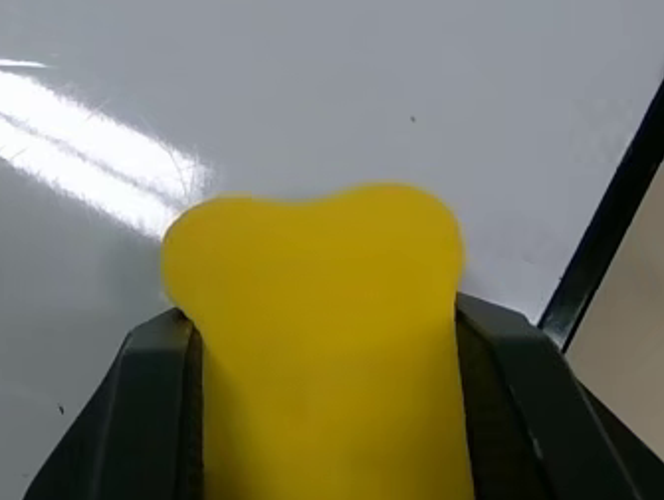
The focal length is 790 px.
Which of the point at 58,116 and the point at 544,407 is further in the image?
the point at 58,116

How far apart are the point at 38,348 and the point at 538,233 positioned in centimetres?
7.2

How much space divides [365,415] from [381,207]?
2.6 centimetres

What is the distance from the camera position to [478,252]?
114mm

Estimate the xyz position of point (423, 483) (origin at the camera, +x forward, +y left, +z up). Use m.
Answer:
(0.084, -0.010, -0.025)

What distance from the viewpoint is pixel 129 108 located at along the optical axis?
113 mm

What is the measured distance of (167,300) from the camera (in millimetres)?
107

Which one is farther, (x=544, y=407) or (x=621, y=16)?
(x=621, y=16)

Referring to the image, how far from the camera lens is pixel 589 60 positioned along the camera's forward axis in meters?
0.121

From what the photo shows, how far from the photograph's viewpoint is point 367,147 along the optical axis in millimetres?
115

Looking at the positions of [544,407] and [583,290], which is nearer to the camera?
[544,407]

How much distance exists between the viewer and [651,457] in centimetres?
7.3

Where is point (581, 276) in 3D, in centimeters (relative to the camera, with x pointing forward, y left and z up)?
(11.6, -3.5, -0.4)

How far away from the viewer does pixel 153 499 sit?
2.45 inches

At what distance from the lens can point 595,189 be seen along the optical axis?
0.386 ft

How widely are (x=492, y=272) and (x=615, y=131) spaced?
0.093 feet

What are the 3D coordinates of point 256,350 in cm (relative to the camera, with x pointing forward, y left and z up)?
(9.0, 0.9, -1.2)

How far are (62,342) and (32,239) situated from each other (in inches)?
0.61

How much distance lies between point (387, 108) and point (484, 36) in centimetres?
1.9

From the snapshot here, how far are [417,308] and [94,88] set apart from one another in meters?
0.058

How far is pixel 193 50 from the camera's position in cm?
11.6
